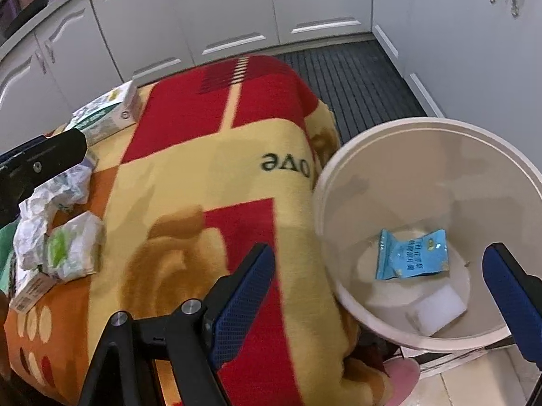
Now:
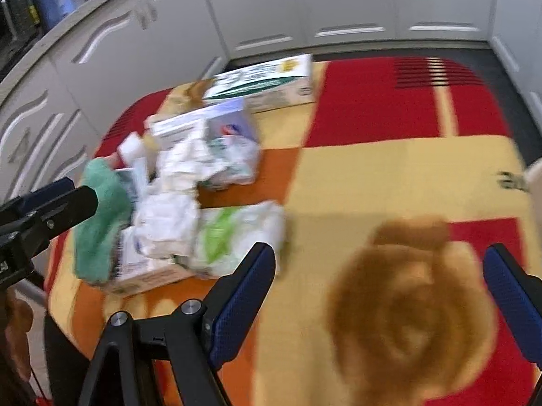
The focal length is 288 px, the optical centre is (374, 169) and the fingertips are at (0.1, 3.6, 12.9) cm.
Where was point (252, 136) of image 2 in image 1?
[89, 162]
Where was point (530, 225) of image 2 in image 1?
[288, 203]
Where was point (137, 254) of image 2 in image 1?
[22, 271]
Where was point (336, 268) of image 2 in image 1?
[125, 262]
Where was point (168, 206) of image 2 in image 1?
[30, 226]
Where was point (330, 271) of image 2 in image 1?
[123, 265]
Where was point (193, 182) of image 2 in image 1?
[43, 205]
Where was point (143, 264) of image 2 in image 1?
[25, 277]
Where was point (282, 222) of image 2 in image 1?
[95, 229]
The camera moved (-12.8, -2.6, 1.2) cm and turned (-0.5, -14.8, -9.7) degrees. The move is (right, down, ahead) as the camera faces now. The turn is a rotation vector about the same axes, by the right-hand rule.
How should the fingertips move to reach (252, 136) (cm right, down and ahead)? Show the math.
In image 1: (89, 162)
Lens distortion: too large to triangulate
Estimated depth ≈ 24.9 cm
Right of the camera ≈ -11.3 cm
Down from the camera ≈ -3.0 cm
From the fingertips = (right, down, depth) − fingertips = (-11.3, -3.0, 24.9) − (0.1, 3.6, 12.9) = (-11.4, -6.6, 12.0) cm
Between the fingers? no
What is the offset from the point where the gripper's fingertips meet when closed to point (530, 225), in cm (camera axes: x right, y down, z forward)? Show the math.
In image 1: (288, 203)
Lens distortion: too large to triangulate
Estimated depth ≈ 19.1 cm
Right of the camera ≈ 11.7 cm
Down from the camera ≈ 4.2 cm
From the fingertips = (right, down, depth) − fingertips = (11.7, 4.2, 19.1) − (0.1, 3.6, 12.9) = (11.6, 0.6, 6.2) cm
Between the fingers? no
